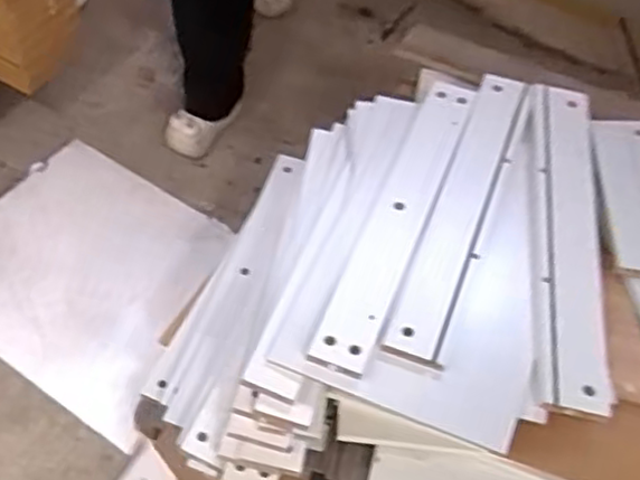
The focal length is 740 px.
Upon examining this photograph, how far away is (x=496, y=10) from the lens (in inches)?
97.35

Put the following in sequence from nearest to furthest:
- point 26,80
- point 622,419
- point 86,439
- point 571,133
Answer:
1. point 622,419
2. point 571,133
3. point 86,439
4. point 26,80

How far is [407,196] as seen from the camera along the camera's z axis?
1110mm

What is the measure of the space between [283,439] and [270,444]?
0.063ft

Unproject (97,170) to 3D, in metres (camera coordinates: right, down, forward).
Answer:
(-0.539, -0.165, 1.772)

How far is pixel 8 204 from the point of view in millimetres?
1700

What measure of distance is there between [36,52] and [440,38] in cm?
92.5

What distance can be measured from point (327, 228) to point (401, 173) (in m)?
0.144

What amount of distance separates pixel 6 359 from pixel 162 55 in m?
1.127

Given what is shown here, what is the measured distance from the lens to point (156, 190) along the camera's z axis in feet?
5.774

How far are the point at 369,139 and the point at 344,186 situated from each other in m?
0.112

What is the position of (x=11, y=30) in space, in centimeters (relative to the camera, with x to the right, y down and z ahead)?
(-71.0, -47.4, 170.4)

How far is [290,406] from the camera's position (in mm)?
891

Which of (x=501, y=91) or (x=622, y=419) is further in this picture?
(x=501, y=91)

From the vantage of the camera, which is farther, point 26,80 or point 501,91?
point 26,80

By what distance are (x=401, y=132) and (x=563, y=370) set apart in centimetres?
46.7

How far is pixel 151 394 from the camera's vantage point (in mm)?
1113

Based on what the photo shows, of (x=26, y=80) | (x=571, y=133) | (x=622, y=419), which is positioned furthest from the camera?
(x=26, y=80)

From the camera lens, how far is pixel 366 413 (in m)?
0.941

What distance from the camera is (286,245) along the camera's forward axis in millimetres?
1088

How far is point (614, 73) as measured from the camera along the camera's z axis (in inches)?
91.15

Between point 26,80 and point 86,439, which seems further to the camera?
point 26,80

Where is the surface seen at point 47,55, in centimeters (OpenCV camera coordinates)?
(-64.9, -43.2, 176.5)
